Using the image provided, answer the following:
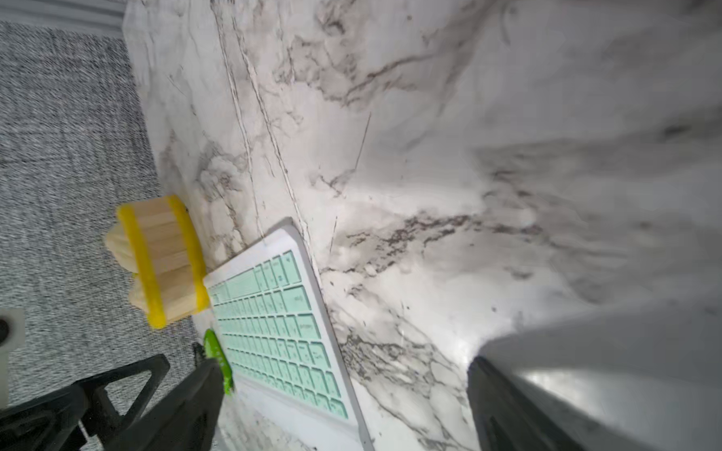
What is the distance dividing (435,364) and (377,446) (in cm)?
8.4

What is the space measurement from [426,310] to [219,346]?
36.9 centimetres

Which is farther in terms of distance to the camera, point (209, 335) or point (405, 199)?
point (209, 335)

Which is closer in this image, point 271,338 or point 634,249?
point 634,249

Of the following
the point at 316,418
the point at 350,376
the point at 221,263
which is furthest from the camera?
the point at 221,263

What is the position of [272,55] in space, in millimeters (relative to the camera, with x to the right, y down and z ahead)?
(-49, -87, 146)

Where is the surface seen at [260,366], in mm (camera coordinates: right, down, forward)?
(-102, 132, 268)

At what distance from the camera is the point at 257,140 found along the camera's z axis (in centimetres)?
18.0

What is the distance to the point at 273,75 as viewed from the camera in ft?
0.490

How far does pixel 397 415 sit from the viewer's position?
140 mm

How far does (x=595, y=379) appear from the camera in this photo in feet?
0.251

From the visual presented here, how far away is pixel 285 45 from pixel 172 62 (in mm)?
209

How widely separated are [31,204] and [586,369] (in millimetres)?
635

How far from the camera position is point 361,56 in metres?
0.107

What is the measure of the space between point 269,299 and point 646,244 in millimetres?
207

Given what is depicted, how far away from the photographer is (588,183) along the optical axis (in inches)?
2.69

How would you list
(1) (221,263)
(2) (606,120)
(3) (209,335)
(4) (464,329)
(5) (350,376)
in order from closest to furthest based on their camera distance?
1. (2) (606,120)
2. (4) (464,329)
3. (5) (350,376)
4. (1) (221,263)
5. (3) (209,335)

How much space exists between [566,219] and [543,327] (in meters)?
0.031

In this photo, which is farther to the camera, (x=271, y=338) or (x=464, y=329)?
(x=271, y=338)

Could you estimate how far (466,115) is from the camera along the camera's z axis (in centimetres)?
8.5

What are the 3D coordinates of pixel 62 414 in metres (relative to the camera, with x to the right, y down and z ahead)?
(-0.235, 0.139, 0.201)

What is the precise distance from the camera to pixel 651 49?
0.058 meters

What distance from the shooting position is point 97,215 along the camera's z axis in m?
0.426
